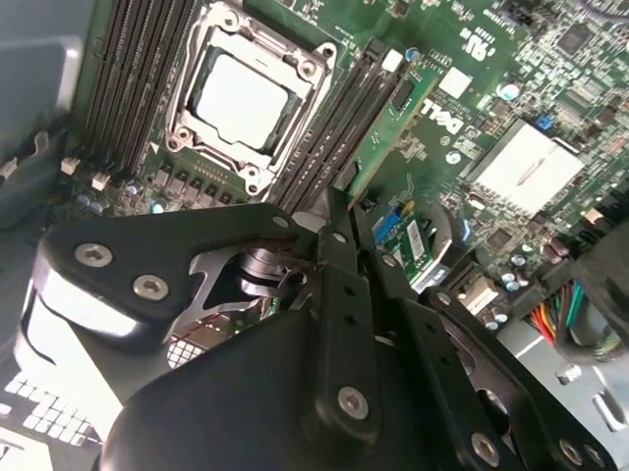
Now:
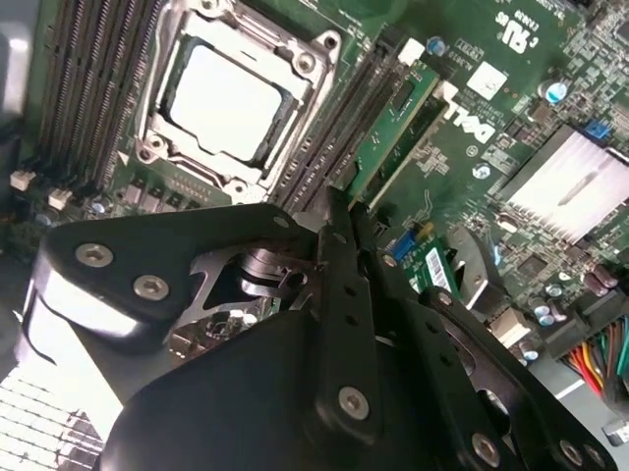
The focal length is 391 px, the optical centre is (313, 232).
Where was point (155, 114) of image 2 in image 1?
[183, 110]
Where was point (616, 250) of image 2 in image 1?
[569, 225]
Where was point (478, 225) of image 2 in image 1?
[452, 203]
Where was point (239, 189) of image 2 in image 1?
[252, 173]
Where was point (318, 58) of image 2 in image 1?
[318, 64]
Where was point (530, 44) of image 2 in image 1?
[488, 53]
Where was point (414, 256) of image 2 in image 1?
[398, 228]
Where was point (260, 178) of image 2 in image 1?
[270, 163]
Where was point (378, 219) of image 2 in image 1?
[369, 198]
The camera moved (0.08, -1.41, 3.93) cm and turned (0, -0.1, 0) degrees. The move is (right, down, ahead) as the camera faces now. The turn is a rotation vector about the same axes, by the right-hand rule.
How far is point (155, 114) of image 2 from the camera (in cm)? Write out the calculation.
Match in image 1: (183, 110)
Lens distortion: small
Corrected for the turn = (183, 110) rotated by (0, 0.1, 0) degrees = (184, 110)
Shift in x = 184 − 155 = 29 px
Pixels from centre = 184 − 313 = -129 px
Depth = (focal length × move right − pixels from centre × move ahead) ÷ shift = (391 × 0.08 − (-129) × 3.93) ÷ 29 = (31.28 − (-506.97)) ÷ 29 = 538.25 ÷ 29 = 18.6 cm
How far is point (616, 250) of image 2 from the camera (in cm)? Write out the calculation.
Match in image 1: (569, 225)
Lens distortion: small
Corrected for the turn = (569, 225) rotated by (0, 0.1, 0) degrees = (570, 225)
Shift in x = 570 − 616 = -46 px
Pixels from centre = 570 − 313 = 257 px
Depth = (focal length × move right − pixels from centre × move ahead) ÷ shift = (391 × 0.08 − 257 × 3.93) ÷ (-46) = (31.28 − 1010.01) ÷ (-46) = -978.73 ÷ (-46) = 21.3 cm
